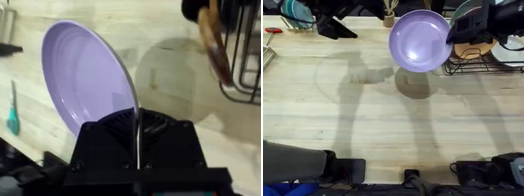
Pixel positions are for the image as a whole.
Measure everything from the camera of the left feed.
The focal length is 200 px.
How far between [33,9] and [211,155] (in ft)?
2.270

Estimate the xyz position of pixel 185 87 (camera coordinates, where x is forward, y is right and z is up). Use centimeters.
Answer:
(40.1, 11.2, 2.2)

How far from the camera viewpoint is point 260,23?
0.318m

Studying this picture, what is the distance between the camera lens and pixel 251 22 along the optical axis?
1.064 feet

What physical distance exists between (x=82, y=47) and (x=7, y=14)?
684 millimetres

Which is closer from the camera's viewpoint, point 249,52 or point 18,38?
point 249,52

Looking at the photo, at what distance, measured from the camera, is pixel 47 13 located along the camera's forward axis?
62.7 centimetres

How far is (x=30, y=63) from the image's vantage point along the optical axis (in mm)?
696

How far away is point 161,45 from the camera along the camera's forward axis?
16.60 inches

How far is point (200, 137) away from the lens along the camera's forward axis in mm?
393

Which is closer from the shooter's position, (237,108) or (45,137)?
(237,108)

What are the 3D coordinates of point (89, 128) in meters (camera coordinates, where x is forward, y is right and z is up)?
(0.148, -0.031, -0.023)

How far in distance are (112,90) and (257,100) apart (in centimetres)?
26.6

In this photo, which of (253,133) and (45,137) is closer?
(253,133)

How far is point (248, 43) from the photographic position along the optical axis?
1.083 ft

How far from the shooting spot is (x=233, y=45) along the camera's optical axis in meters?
0.347

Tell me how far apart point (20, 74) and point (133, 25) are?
502 millimetres
